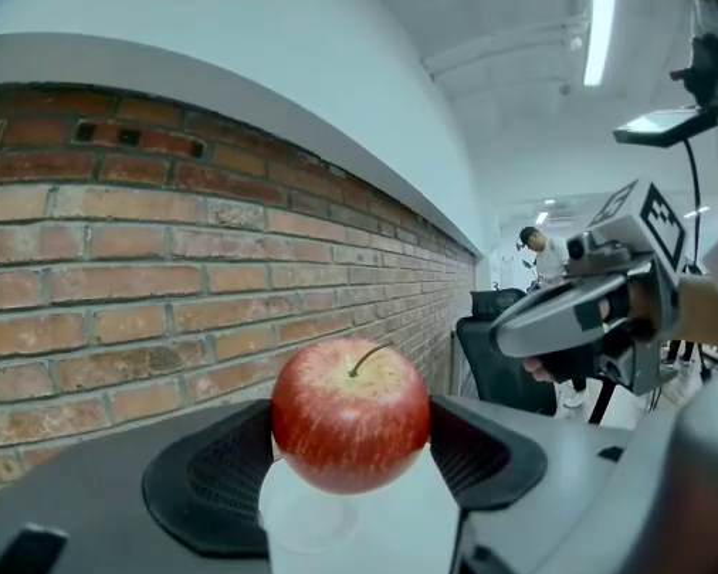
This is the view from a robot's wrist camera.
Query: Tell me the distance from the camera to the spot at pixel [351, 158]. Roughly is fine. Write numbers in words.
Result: four hundred eighty-one millimetres
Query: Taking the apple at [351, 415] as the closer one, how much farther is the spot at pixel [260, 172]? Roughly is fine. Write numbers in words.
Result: three hundred nineteen millimetres
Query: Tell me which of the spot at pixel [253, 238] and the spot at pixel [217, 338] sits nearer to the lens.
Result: the spot at pixel [217, 338]
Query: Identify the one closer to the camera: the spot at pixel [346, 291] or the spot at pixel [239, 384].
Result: the spot at pixel [239, 384]
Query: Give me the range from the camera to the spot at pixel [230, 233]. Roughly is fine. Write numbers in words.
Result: three hundred thirty-six millimetres
